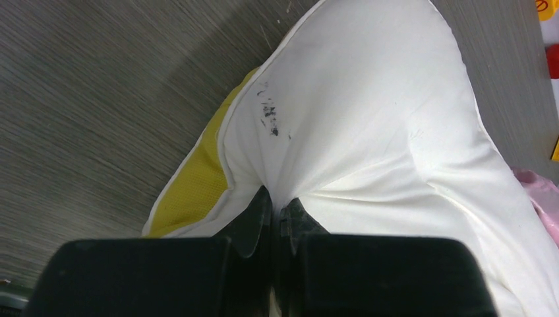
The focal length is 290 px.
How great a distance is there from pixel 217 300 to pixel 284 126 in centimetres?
12.0

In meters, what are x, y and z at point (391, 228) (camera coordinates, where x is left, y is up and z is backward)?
(-0.087, -0.052, -0.218)

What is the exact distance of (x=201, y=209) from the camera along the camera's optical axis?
0.16 metres

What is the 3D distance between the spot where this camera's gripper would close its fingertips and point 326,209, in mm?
54

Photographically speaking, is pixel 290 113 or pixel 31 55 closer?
pixel 290 113

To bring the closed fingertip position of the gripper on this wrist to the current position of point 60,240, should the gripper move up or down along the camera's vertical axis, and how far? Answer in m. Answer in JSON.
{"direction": "down", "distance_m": 0.048}

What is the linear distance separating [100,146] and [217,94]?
10.6cm

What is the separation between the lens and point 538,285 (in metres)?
0.30

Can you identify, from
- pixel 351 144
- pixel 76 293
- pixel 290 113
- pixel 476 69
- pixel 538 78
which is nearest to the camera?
pixel 76 293

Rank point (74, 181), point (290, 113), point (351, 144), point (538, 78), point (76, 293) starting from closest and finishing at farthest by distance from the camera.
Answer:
point (76, 293), point (290, 113), point (351, 144), point (74, 181), point (538, 78)

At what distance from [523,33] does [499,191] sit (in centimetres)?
38.5

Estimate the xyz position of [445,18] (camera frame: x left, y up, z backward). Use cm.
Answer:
(-22.7, 19.4, -38.5)

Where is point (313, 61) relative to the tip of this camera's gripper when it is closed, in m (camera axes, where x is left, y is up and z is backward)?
(-0.023, 0.076, -0.018)

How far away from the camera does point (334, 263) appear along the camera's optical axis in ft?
0.10

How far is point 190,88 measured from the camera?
249mm

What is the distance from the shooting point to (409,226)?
0.743ft

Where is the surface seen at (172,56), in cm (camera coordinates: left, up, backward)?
(8.9, 8.6, -23.6)

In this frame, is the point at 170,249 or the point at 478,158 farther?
the point at 478,158

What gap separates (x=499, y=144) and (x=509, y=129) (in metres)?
0.04

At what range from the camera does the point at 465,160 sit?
0.841 feet

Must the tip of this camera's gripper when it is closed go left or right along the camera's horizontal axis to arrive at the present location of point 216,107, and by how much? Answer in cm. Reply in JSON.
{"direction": "left", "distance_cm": 5.6}

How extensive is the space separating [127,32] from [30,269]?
0.668 ft

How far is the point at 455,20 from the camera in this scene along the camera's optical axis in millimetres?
396

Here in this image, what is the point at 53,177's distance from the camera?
218mm

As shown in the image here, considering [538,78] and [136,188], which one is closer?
[136,188]

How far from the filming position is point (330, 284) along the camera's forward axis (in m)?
0.03

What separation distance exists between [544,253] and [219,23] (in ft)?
1.33
